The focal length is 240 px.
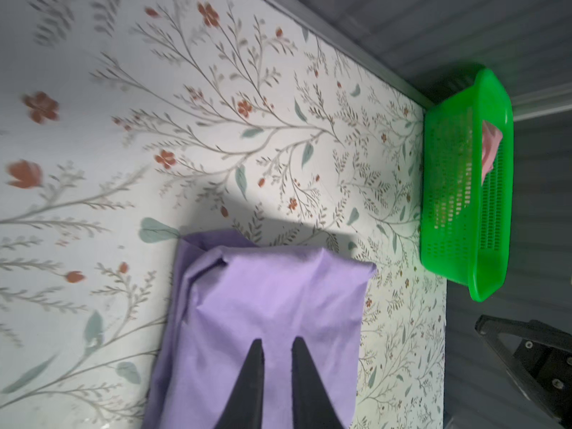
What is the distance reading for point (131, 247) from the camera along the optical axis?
17.5 centimetres

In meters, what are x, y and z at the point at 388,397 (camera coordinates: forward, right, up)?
(0.427, 0.178, -0.299)

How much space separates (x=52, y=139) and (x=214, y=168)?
10.8cm

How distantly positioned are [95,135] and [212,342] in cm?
16.2

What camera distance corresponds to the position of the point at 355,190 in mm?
352

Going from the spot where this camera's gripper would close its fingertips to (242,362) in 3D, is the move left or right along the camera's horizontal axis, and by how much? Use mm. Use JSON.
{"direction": "left", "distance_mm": 33}

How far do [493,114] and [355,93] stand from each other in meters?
0.41

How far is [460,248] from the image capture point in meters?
0.42

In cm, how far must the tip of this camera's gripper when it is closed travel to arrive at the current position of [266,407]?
18.0

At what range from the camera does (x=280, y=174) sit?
0.26 metres

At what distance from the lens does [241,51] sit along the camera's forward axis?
22.9 centimetres

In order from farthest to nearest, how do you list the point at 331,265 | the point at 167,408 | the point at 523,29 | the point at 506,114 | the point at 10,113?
the point at 506,114
the point at 523,29
the point at 331,265
the point at 167,408
the point at 10,113

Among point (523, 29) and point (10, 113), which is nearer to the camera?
point (10, 113)

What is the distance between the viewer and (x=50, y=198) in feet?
0.48

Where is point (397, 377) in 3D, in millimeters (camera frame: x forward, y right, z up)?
(447, 202, -279)

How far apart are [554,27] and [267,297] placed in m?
0.51

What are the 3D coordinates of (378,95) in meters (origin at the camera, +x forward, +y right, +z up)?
(0.382, 0.143, 0.174)

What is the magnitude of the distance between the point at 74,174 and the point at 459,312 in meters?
0.80

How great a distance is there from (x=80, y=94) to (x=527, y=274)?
0.80 metres

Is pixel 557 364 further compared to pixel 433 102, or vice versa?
pixel 433 102

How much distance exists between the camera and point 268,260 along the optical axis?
20.6cm

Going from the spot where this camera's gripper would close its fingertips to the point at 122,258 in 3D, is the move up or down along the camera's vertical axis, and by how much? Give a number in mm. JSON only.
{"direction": "up", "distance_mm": 21}

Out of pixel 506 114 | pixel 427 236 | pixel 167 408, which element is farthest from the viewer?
pixel 506 114

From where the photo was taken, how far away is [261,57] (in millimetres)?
243

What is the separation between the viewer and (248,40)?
23.3 cm

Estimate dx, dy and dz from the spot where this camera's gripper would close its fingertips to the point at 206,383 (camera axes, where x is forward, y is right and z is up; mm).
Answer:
(83, -56, -67)

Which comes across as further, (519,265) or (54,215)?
(519,265)
